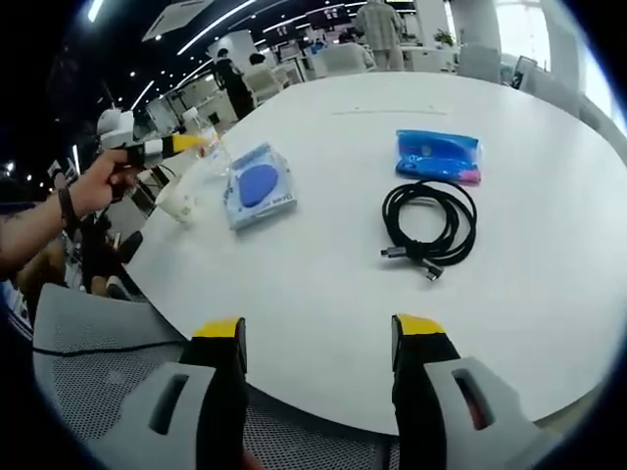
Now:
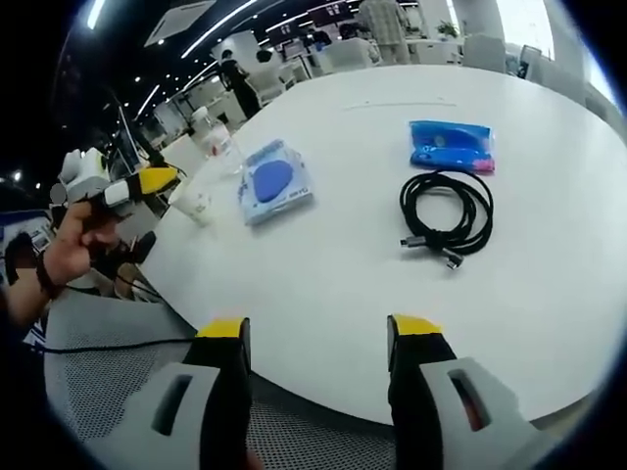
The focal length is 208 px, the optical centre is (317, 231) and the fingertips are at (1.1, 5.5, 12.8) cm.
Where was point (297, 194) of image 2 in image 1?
[281, 200]
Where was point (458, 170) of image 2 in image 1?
[442, 181]
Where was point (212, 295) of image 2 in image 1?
[196, 299]
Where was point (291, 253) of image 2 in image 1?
[273, 259]
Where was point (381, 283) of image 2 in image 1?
[361, 292]
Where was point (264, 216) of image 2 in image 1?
[247, 221]
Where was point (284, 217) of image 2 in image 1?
[267, 223]
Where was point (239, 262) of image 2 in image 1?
[223, 267]
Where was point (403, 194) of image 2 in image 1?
[386, 204]
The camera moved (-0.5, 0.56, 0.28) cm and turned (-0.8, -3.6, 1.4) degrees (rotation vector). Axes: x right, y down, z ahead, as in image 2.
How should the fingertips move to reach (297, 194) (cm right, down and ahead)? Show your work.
Same point in image 1: (281, 200)
Lens distortion: small
With the camera's turn undone = (281, 200) rotated by (0.8, 3.6, -1.4) degrees = (293, 198)
Parallax in x = 293 - 297 = -4 px, too small to triangulate
Depth ≈ 28.3 cm
Right of the camera = (x - centre x) × depth / focal length = (297 - 317) × 28.3 / 208 = -2.7 cm
Down from the camera = (y - centre y) × depth / focal length = (194 - 231) × 28.3 / 208 = -5.0 cm
Offset = (right, down, depth) - fingertips = (-2.7, -5.0, 28.3) - (1.1, 5.5, 12.8) = (-3.8, -10.5, 15.5) cm
Between the fingers? no
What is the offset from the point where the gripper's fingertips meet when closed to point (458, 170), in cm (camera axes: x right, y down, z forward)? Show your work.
Same point in image 1: (442, 181)
Lens distortion: too large to triangulate
Depth ≈ 22.4 cm
Right of the camera ≈ 19.0 cm
Down from the camera ≈ -8.2 cm
Offset = (right, down, depth) - fingertips = (19.0, -8.2, 22.4) - (1.1, 5.5, 12.8) = (17.9, -13.7, 9.6) cm
Between the fingers? no
